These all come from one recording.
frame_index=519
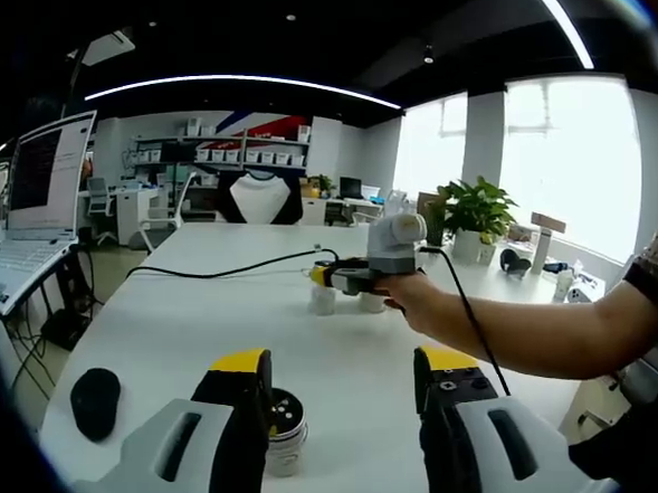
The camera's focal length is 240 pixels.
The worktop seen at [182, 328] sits 304 millimeters from the camera.
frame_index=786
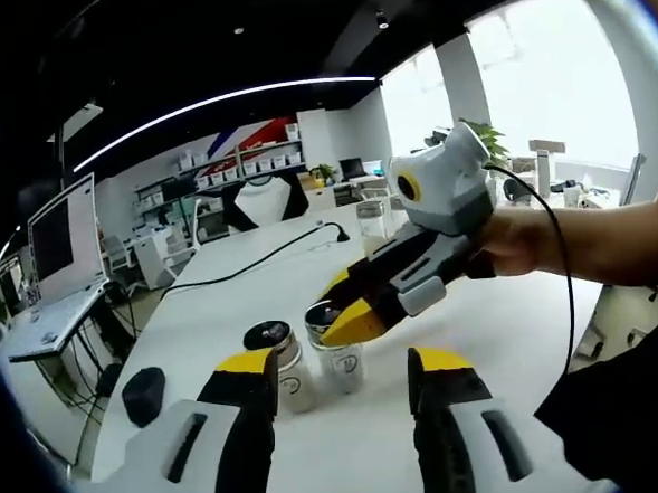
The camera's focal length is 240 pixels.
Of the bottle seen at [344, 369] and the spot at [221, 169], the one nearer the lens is the bottle seen at [344, 369].
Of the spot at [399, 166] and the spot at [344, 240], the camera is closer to the spot at [399, 166].
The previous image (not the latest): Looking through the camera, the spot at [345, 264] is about 410 millimeters away.
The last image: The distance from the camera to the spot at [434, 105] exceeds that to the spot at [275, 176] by 1425 millimeters.
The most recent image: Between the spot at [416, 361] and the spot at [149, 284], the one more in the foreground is the spot at [416, 361].
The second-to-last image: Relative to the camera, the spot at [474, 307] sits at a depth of 213 millimeters.
